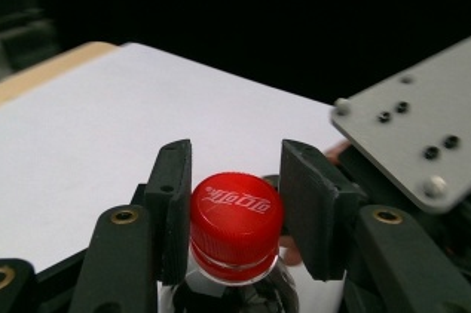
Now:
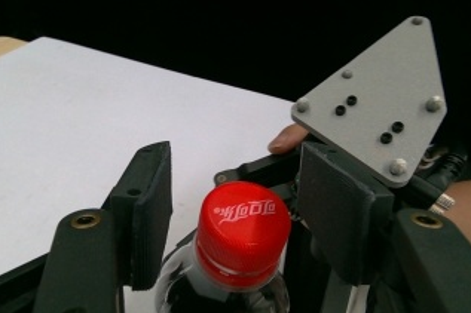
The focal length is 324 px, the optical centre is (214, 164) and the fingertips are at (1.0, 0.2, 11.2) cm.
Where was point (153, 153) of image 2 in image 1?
[177, 150]
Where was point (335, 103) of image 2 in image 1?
[381, 108]
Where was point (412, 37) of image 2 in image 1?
out of view
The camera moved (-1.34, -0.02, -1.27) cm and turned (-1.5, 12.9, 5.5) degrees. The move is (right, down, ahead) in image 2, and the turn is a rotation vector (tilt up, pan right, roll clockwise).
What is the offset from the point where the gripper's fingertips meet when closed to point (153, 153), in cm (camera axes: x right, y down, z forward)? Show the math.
Same point in image 1: (177, 150)
Lens distortion: small
With the camera's turn undone = (177, 150) rotated by (1.5, -12.9, -5.5) degrees = (98, 148)
Disparity in x = 98 - 153 = -55 px
Pixels from centre = 98 - 214 = -116 px
Depth = (focal length · move right - pixels from centre · move ahead) / disparity = (324 · (-1.34) - (-116) · (-1.27)) / (-55) = (-434.16 - 147.32) / (-55) = -581.48 / (-55) = 10.6 cm
Right of the camera = (x - centre x) · depth / focal length = (153 - 214) · 10.6 / 324 = -2.0 cm
Down from the camera = (y - centre y) · depth / focal length = (153 - 164) · 10.6 / 324 = -0.4 cm
Offset = (right, down, depth) - fingertips = (-2.0, -0.4, 10.6) - (1.0, 0.2, 11.2) = (-3.0, -0.6, -0.6) cm
Between the fingers? maybe
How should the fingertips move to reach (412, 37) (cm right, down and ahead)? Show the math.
Same point in image 1: out of view, so can't triangulate
Depth by eye ≈ 16.2 cm
Right of the camera ≈ 10.0 cm
Down from the camera ≈ -6.5 cm
Offset = (right, down, depth) - fingertips = (10.0, -6.5, 16.2) - (1.0, 0.2, 11.2) = (9.0, -6.7, 5.0) cm
Between the fingers? no
